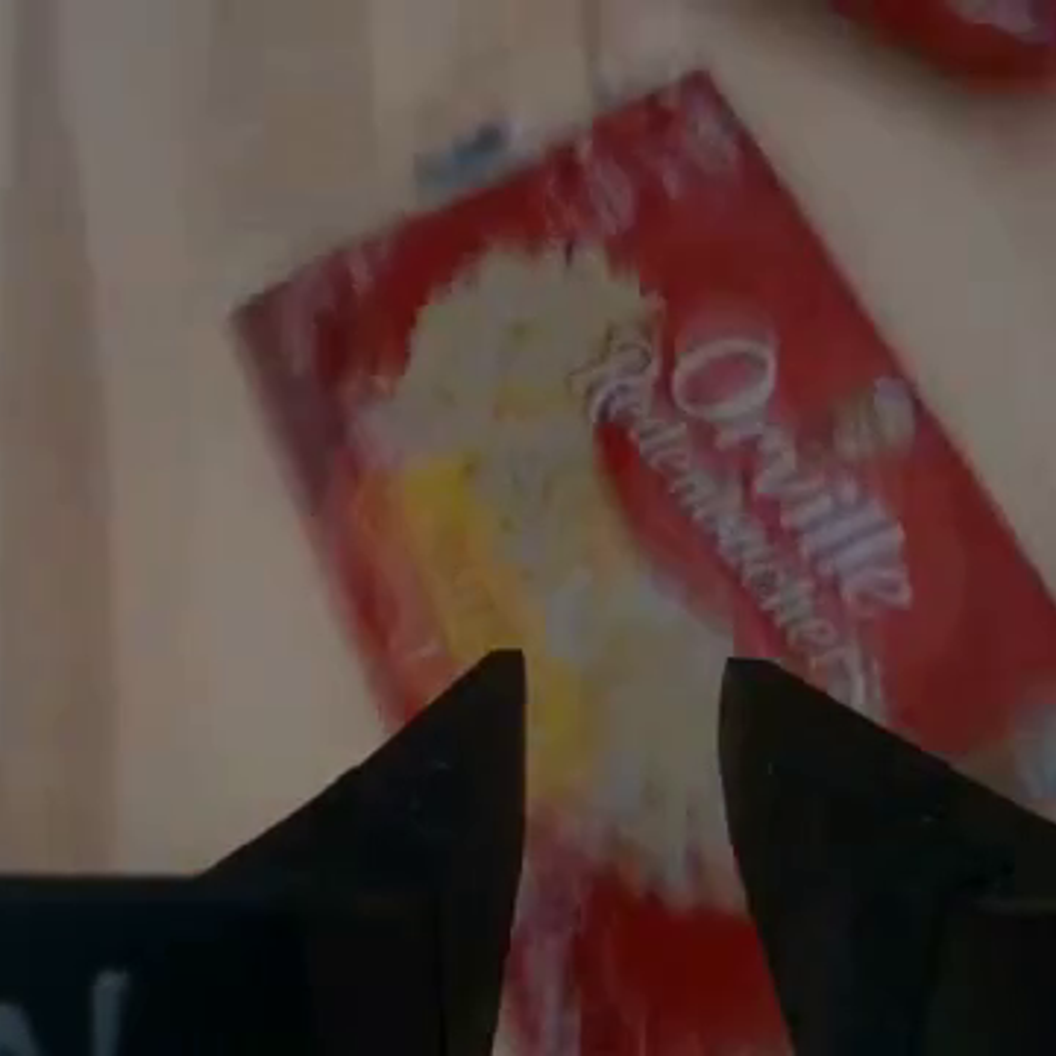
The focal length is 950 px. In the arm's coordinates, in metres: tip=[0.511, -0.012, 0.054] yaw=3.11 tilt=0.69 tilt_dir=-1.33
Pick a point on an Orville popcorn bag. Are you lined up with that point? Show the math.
Orville popcorn bag: at (635, 473)
Where the gripper would land if lowered vertically: (682, 746)
Gap right in the image ~ -0.005 m
Gap up in the image ~ 0.047 m
Image right, in the arm's axes = (cos(yaw), sin(yaw)) = (cos(3.11), sin(3.11)) = (-1.000, 0.032)
Image up, in the arm's axes = (-sin(yaw), cos(yaw)) = (-0.032, -1.000)
Move = gap right * image right + gap up * image up = -0.005 * (-1.000, 0.032) + 0.047 * (-0.032, -1.000) = (0.003, -0.047) m
Goal = tip + move = (0.511, -0.012) + (0.003, -0.047) = (0.514, -0.059) m
Length of the move = sqrt(0.003**2 + (-0.047)**2) = 0.047 m
Lined up (within 0.02 m)? 0.047 >= 0.02, so no
